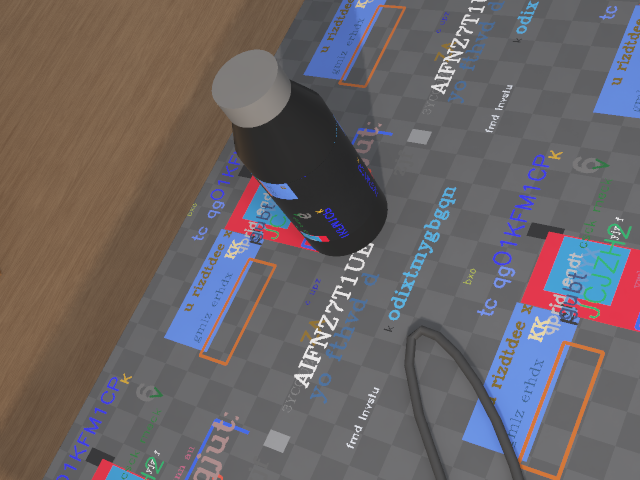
### Checking: how far is pixel (146, 1) from my camera right now in centimetres? Tell me briefly.
200.8 cm, roughly.

### Checking: how far is the bottle @ (300, 154) from my camera right now in centimetres? Tell me briefly.
40.1 cm, roughly.

### Checking: how far is pixel (587, 385) from my camera right now in centimetres? Tell me briefly.
38.4 cm, roughly.

